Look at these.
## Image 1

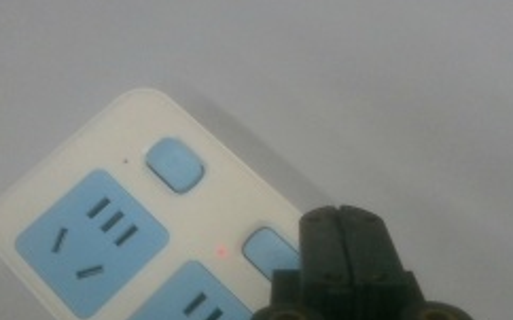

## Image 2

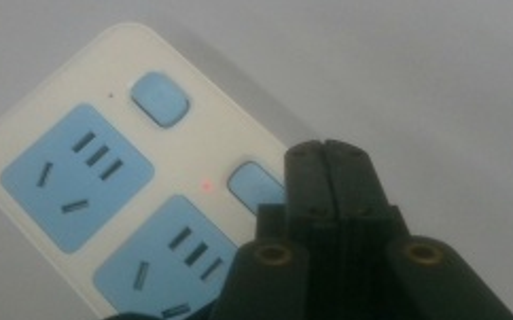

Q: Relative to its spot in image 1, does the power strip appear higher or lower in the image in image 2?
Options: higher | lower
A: higher
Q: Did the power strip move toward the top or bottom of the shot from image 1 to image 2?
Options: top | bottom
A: top
